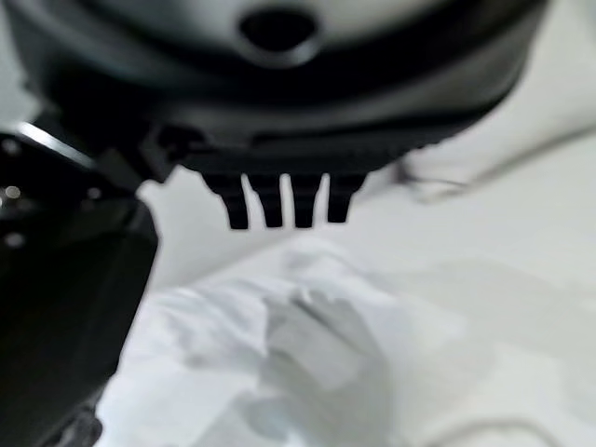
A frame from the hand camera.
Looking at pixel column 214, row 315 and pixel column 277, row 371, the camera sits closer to pixel column 277, row 371.
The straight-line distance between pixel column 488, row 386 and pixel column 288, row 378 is 6 inches.
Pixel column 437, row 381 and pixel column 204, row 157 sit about 9 inches from each other.
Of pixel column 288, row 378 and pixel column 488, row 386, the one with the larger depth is pixel column 288, row 378.
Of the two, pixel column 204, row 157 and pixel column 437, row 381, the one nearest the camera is pixel column 204, row 157.
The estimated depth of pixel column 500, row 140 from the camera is 16 inches.
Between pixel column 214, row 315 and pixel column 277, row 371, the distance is 5 inches.
